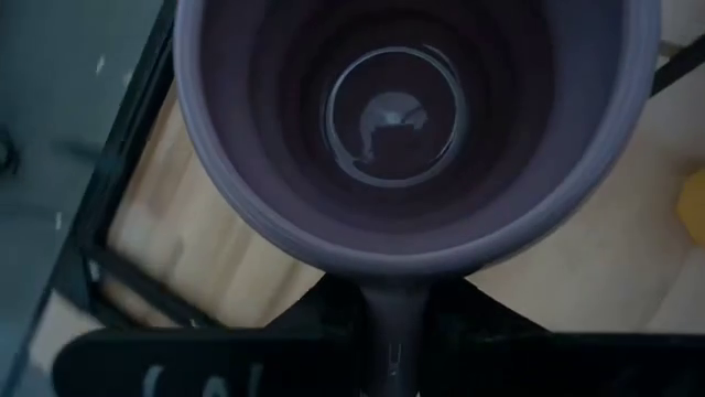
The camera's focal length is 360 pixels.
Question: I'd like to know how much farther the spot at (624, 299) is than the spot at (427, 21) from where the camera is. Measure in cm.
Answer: 15.2 cm

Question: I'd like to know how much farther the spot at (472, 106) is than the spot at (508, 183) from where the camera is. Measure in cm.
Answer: 4.0 cm

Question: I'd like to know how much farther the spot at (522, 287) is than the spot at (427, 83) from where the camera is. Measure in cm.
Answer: 15.5 cm

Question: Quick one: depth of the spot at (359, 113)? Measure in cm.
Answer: 15.1 cm

